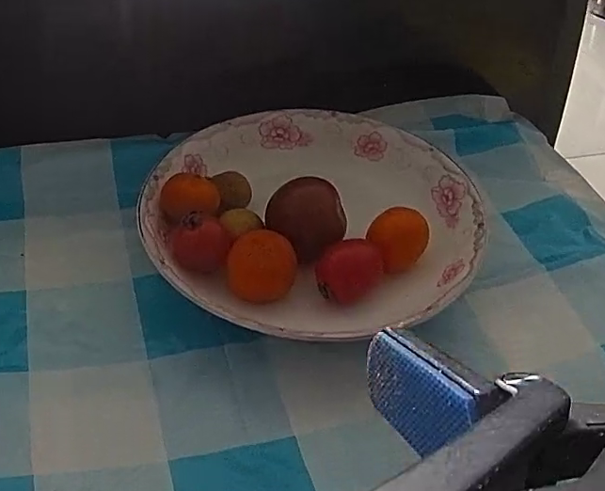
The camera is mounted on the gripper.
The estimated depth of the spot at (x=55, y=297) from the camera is 33.5 centimetres.
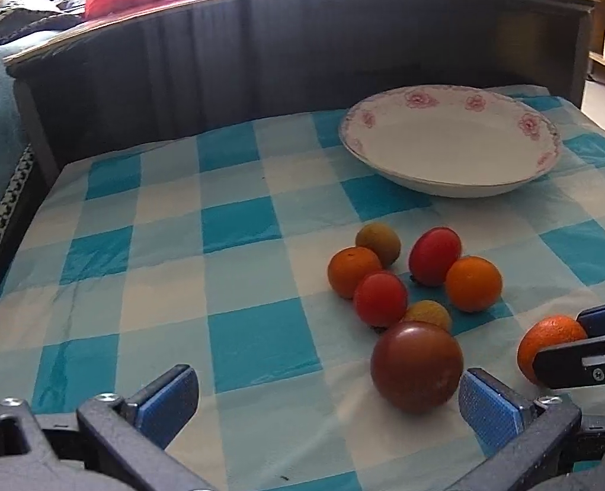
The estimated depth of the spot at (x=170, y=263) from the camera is 28.7 centimetres.
